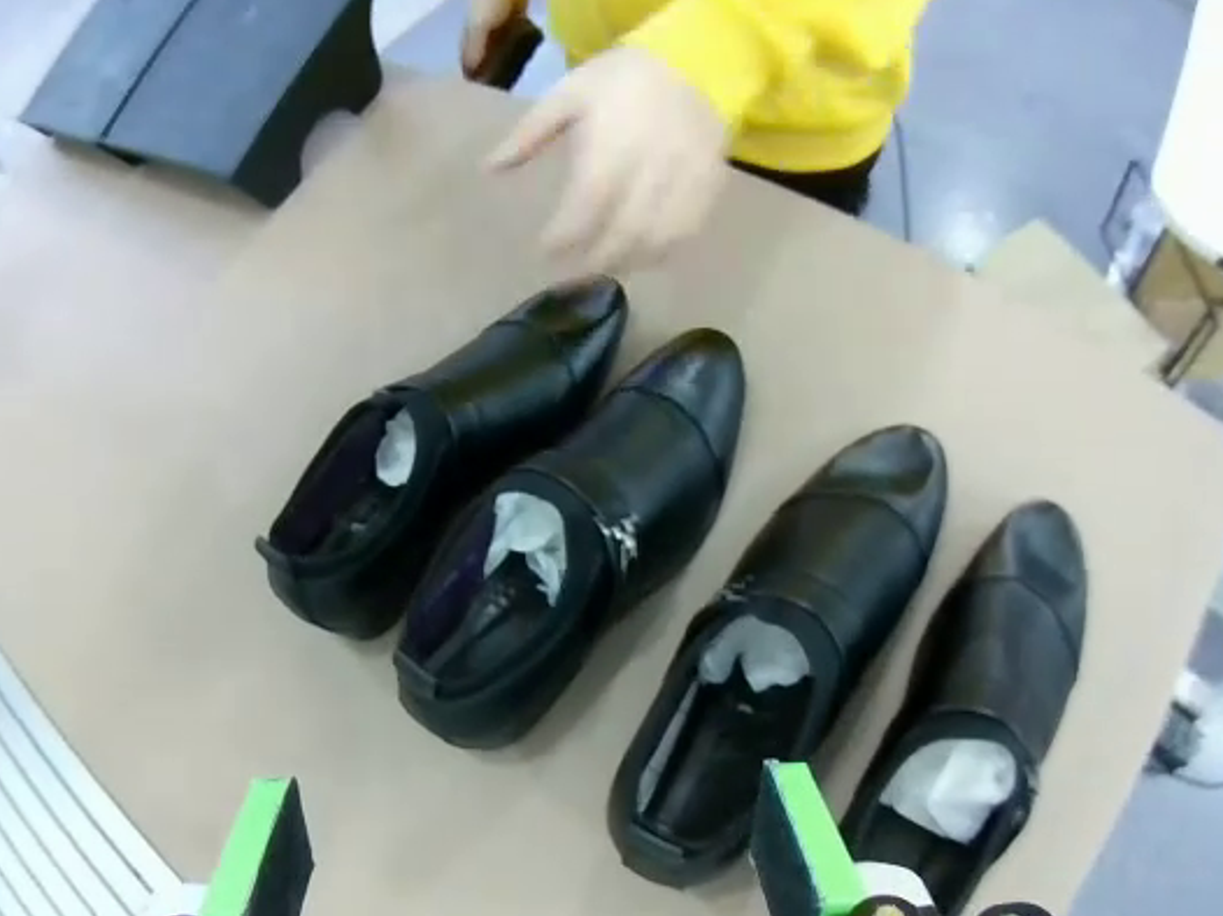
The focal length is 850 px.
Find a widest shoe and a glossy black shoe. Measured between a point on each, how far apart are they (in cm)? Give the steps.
Widest shoe: at (768, 661), depth ≈ 38.4 cm
Glossy black shoe: at (438, 433), depth ≈ 42.3 cm
Offset in the image plane ≈ 19.3 cm
Depth offset = 42.3 − 38.4 = 3.9 cm
Straight-line distance = √(offset in the image plane² + depth offset²) = √(19.3² + 3.9²) = 19.7 cm
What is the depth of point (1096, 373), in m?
0.433
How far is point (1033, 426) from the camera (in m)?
0.433
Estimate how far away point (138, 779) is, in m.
0.489
